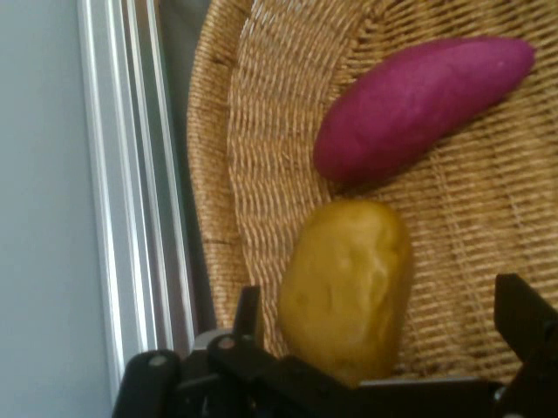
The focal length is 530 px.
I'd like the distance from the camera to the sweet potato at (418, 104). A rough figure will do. The sweet potato at (418, 104) sits about 24 cm away.
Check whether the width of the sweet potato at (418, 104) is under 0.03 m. no
